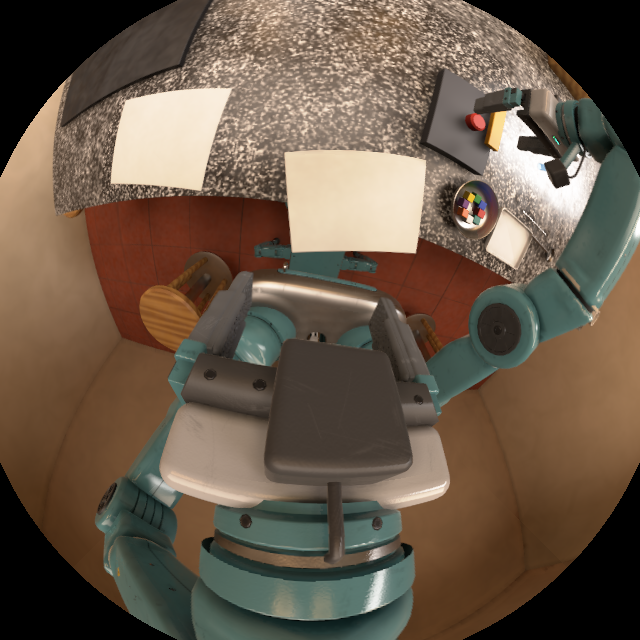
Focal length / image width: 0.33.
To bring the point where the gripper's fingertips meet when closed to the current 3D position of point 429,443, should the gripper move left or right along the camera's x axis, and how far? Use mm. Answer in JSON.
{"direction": "right", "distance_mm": 42}

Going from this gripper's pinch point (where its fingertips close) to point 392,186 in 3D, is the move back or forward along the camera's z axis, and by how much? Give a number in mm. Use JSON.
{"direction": "forward", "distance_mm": 161}

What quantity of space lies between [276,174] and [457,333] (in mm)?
2118

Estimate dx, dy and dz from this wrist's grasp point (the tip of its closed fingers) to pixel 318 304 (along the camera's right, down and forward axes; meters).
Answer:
(0.000, -0.020, 0.321)

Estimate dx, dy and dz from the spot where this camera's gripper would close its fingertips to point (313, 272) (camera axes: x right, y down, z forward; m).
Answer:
(-0.032, -0.247, 0.989)

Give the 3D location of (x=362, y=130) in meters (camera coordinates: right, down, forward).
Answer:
(0.074, -0.329, 0.256)

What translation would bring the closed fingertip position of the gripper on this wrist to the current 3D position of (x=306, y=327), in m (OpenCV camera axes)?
(-0.029, 0.034, 0.360)

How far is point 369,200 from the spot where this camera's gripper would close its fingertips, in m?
0.290

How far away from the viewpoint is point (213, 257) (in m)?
1.108

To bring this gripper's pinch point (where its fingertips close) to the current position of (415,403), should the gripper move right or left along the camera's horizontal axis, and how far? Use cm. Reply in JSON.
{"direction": "right", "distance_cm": 4.1}

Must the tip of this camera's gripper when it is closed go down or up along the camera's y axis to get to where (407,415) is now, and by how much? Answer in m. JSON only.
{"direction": "down", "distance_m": 0.050}

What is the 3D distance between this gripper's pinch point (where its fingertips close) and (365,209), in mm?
285

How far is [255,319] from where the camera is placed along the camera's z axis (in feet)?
1.482

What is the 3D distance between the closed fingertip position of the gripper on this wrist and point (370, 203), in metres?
0.290

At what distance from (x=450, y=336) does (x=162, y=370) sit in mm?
3033

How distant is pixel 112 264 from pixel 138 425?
1.546m

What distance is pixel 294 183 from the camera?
12.63 inches

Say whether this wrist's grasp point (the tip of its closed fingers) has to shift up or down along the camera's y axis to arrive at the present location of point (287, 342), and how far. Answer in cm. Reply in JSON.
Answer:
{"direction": "down", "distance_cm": 2.1}

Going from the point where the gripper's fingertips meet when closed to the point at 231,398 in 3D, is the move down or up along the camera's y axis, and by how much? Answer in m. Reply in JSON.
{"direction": "down", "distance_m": 0.040}

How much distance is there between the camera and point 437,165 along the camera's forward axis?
0.282 metres
